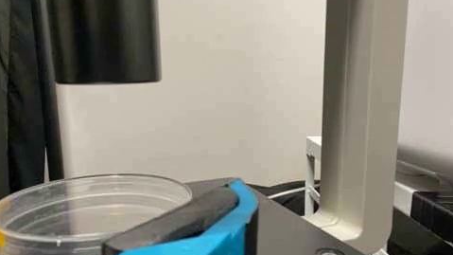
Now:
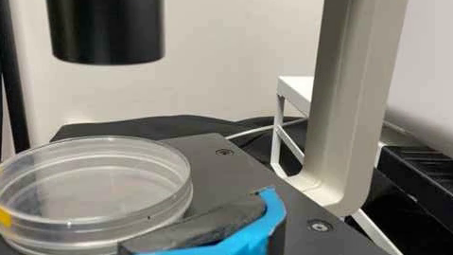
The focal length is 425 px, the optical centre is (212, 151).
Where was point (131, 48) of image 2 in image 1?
[127, 69]
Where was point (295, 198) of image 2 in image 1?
[306, 230]
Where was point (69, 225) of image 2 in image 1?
[61, 244]
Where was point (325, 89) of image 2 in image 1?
[334, 120]
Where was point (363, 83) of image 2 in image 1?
[370, 109]
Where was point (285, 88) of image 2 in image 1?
[313, 147]
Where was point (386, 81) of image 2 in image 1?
[395, 107]
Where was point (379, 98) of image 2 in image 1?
[390, 124]
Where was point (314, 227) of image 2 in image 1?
out of view
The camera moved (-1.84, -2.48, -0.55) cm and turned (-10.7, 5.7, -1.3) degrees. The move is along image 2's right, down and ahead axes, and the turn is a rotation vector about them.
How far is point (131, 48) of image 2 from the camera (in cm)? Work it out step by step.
Same point in image 1: (127, 69)
Lens distortion: small
With the camera's turn undone = (127, 69) rotated by (10.7, -5.7, 1.3) degrees = (79, -24)
Shift in y = -24 - 48 = -72 px
Pixels from centre = -24 - 151 = -175 px
Depth = (focal length · move down - pixels from centre · move ahead) / shift = (425 · (-2.48) - (-175) · (-0.55)) / (-72) = (-1054 - 96.25) / (-72) = -1150.25 / (-72) = 16.0 cm
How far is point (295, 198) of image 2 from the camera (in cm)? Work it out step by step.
Same point in image 1: (306, 230)
Lens distortion: small
With the camera's turn undone = (306, 230) rotated by (10.7, -5.7, 1.3) degrees = (260, 151)
Shift in y = 151 - 198 = -47 px
Pixels from centre = 151 - 151 = 0 px
Depth = (focal length · move down - pixels from centre · move ahead) / shift = (425 · (-2.48) - 0 · (-0.55)) / (-47) = (-1054 - 0) / (-47) = -1054 / (-47) = 22.4 cm
